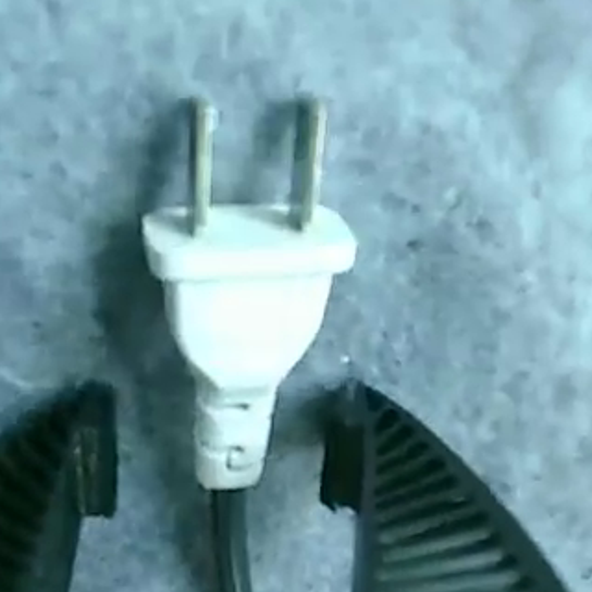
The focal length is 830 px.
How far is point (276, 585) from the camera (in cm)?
14.9
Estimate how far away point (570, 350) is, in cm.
14.2
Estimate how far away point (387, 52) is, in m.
0.127
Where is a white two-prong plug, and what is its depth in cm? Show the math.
Location: (248, 272)
Edge pixels: (168, 306), (350, 265)
Apparent size = √((350 − 168)² + (306 − 265)²) = 187 px
Actual size ≈ 2.7 cm
Depth = focal length × actual size ÷ apparent size = 830 × 2.7 ÷ 187 = 12.0 cm
